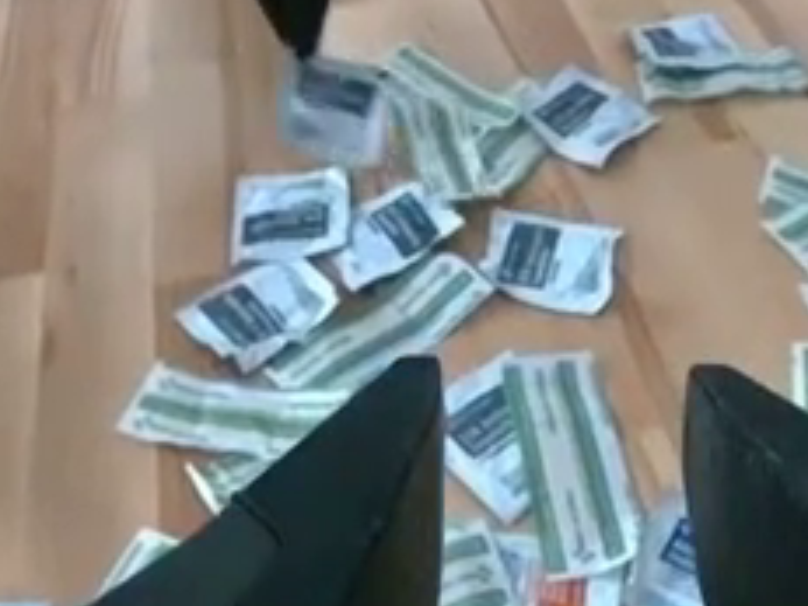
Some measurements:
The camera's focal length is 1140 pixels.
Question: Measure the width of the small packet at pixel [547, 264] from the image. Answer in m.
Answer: I'd put it at 0.049 m.

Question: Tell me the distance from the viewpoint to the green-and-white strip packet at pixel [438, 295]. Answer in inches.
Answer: I'd estimate 17.5 in.

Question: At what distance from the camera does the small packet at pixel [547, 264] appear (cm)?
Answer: 45.7 cm from the camera.

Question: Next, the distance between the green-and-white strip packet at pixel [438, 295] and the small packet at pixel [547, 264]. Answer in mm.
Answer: Roughly 46 mm in a straight line.

